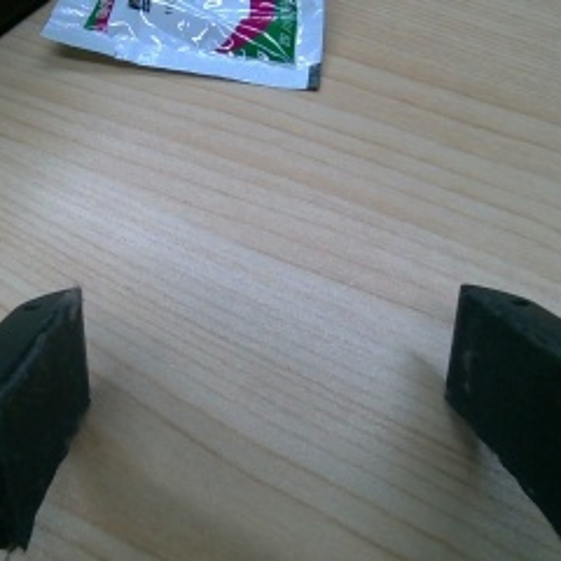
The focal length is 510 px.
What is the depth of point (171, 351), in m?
0.109
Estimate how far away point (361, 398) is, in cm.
10.4
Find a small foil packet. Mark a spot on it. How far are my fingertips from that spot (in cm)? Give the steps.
Where the fingertips would meet: at (266, 309), depth ≈ 11.2 cm
Small foil packet: at (239, 40), depth ≈ 15.2 cm
Ahead = object depth - fingertip depth = 15.2 - 11.2 = 4.0 cm
Right of the fingertips ≈ -0.5 cm
Down from the fingertips ≈ -7.8 cm
Distance = sqrt(ahead^2 + right^2 + down^2) = sqrt(4.0^2 + (-0.5)^2 + (-7.8)^2) = 8.8 cm
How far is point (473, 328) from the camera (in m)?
0.082
